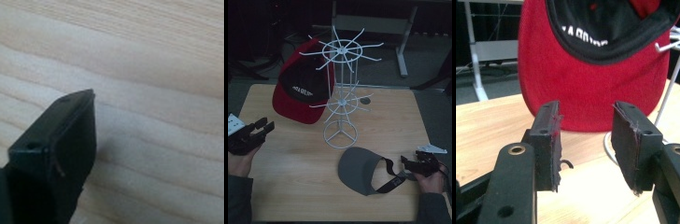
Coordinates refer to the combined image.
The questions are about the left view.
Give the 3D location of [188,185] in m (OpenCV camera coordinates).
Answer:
(0.024, 0.023, 0.100)

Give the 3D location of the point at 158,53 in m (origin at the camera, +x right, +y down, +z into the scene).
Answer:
(0.019, -0.023, 0.125)

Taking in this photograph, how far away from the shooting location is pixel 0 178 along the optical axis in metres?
0.07

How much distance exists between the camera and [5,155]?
114 mm

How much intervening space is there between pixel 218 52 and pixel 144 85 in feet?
0.11

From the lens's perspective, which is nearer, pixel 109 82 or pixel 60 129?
pixel 60 129

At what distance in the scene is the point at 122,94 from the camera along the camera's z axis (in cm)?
11.9

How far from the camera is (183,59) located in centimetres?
12.2

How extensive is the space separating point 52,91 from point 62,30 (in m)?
0.03

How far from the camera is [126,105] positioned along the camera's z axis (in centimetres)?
11.6

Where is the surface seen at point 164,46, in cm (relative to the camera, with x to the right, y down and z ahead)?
(2.2, -2.7, 12.6)

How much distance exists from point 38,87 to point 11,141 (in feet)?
0.07

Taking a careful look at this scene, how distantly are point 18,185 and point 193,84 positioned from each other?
0.07 m

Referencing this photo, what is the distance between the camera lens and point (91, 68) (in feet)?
0.41

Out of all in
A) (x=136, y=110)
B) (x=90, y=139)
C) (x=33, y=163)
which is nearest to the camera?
(x=33, y=163)

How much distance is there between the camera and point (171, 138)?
0.353 ft

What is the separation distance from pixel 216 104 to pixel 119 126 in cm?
3.6

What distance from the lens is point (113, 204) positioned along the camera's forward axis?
10.1 centimetres

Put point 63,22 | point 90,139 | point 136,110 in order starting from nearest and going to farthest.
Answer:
point 90,139
point 136,110
point 63,22

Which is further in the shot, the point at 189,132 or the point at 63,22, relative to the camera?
the point at 63,22

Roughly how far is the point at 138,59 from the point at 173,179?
0.162 feet

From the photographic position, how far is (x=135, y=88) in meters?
0.12

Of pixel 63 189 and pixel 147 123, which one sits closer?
pixel 63 189
